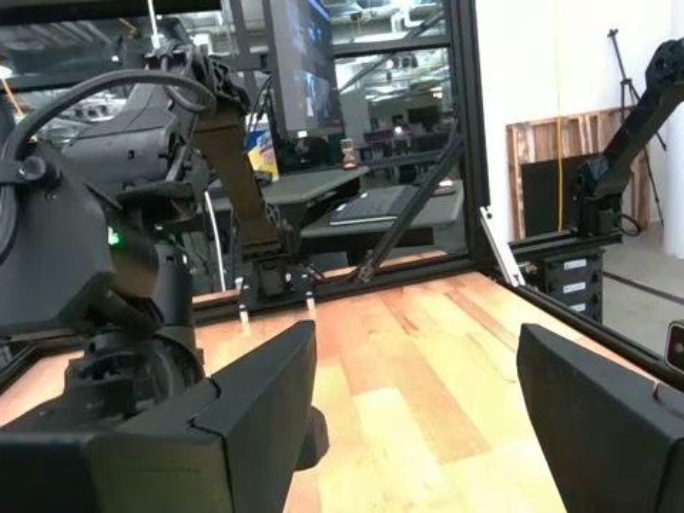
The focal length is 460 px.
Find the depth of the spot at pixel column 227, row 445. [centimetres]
5.9 cm.
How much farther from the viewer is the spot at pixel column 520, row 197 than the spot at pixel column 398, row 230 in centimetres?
247.1 cm.
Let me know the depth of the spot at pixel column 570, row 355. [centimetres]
8.3 cm.
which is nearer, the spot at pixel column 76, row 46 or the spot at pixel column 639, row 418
The spot at pixel column 639, row 418.
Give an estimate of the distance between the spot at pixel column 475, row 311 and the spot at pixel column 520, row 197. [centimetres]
287.2 cm.
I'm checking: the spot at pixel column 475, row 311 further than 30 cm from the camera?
Yes.
